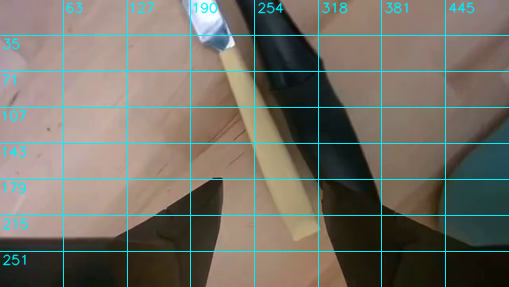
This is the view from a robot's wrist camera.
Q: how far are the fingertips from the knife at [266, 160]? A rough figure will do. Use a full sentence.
The separation between the fingertips and the knife at [266, 160] measures 4 cm.
